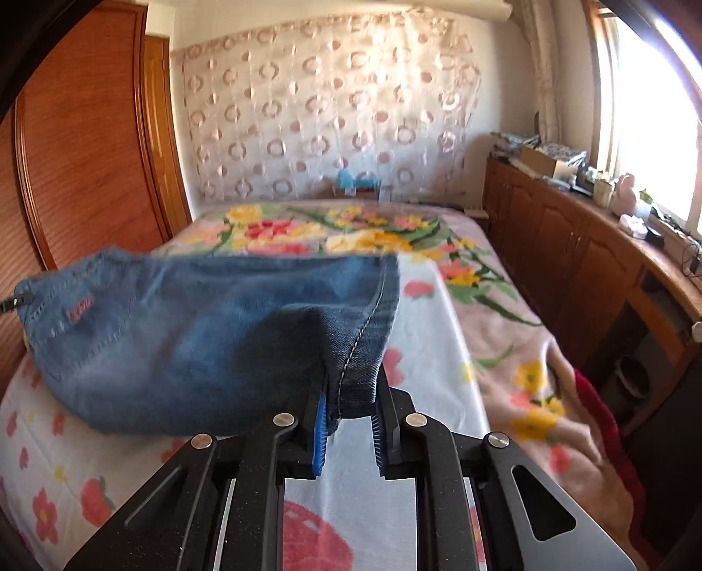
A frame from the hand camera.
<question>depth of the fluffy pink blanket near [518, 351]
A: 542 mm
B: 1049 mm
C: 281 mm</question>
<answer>A: 542 mm</answer>
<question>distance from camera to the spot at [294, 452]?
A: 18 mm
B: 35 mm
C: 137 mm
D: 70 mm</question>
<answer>D: 70 mm</answer>
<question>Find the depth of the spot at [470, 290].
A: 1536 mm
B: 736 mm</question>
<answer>B: 736 mm</answer>
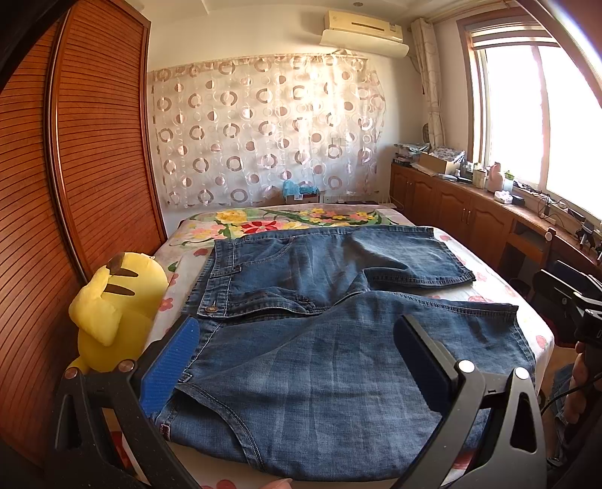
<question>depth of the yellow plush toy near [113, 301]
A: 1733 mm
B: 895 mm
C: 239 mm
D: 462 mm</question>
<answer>D: 462 mm</answer>
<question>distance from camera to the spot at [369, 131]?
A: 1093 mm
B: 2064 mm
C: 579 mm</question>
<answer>B: 2064 mm</answer>
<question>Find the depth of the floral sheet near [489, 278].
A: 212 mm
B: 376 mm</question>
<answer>B: 376 mm</answer>
